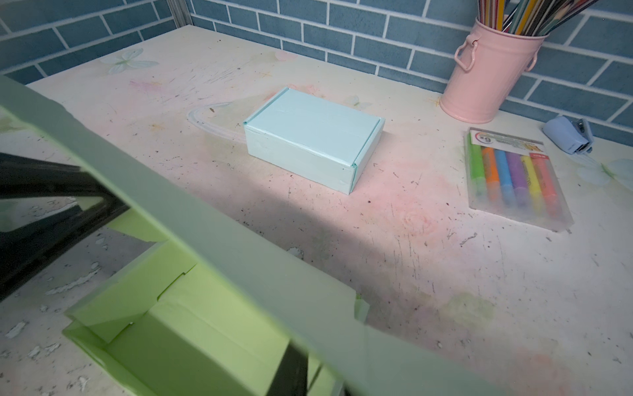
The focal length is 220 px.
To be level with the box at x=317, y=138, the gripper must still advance 0.211 m.
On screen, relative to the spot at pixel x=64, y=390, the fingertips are higher.
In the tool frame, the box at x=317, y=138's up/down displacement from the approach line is 0.036 m up.
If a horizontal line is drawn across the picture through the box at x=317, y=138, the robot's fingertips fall below it.
